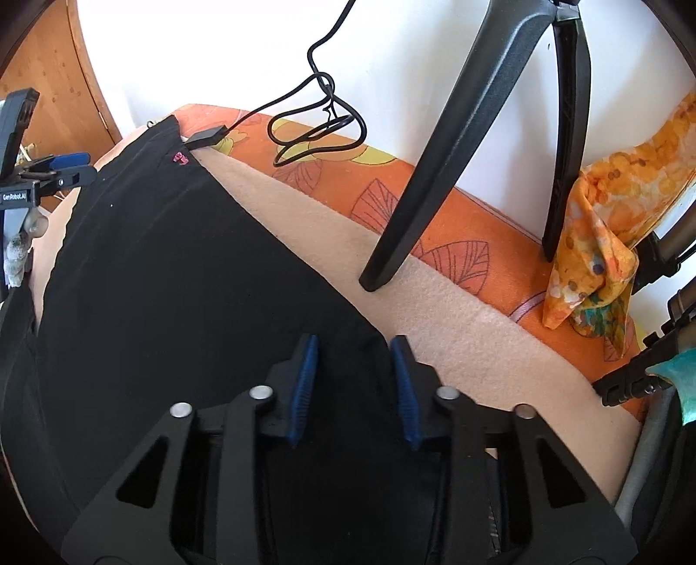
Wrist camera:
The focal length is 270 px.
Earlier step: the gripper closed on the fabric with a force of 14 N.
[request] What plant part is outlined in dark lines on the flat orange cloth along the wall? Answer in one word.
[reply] Leaves
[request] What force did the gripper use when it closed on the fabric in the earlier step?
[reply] 14 N
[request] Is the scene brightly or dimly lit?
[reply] Brightly lit
[request] Tell me the distance from the viewpoint to the pants seen at x=174, y=283. (Unit: cm) Answer in a sentence.
[reply] It's about 13.1 cm away.
[request] What's the range from the camera to point x=291, y=167? (Unit: cm) Tell me briefly.
[reply] Approximately 18.8 cm.
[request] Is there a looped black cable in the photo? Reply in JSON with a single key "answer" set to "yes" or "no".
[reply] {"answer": "yes"}
